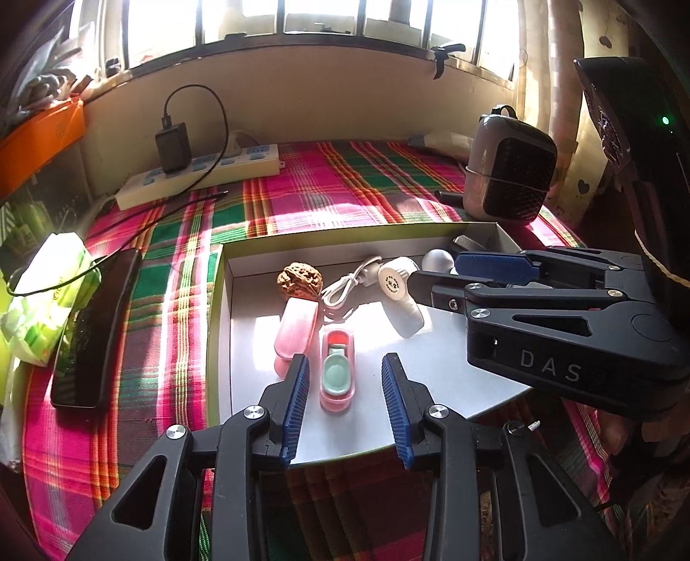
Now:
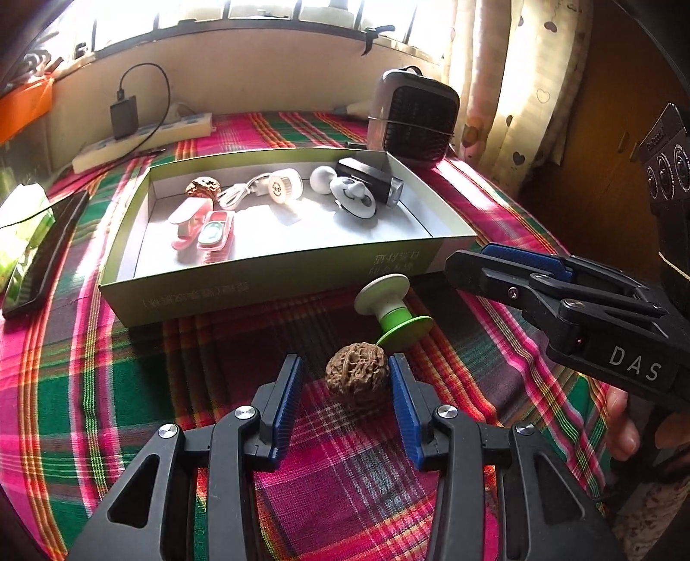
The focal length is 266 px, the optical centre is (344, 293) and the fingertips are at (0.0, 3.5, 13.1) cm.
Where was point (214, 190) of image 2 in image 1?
[317, 286]
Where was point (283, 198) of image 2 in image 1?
[400, 296]
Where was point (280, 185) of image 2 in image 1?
[397, 281]
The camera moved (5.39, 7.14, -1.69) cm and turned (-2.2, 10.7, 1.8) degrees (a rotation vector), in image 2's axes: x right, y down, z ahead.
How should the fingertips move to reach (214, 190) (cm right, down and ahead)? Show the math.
In image 1: (317, 286)
Lens distortion: too large to triangulate
Estimated depth ≈ 18.1 cm
Right of the camera ≈ -10.3 cm
Down from the camera ≈ -8.1 cm
Offset = (right, down, depth) - fingertips = (-10.3, -8.1, 18.1) - (0.0, 3.5, 13.1) = (-10.3, -11.6, 5.0) cm
Between the fingers? no
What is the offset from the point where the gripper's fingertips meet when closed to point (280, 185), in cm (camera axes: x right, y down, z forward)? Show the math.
In image 1: (397, 281)
Lens distortion: too large to triangulate
Estimated depth ≈ 19.6 cm
Right of the camera ≈ -5.1 cm
Down from the camera ≈ -8.6 cm
Offset = (right, down, depth) - fingertips = (-5.1, -8.6, 19.6) - (0.0, 3.5, 13.1) = (-5.1, -12.1, 6.5) cm
Between the fingers? no
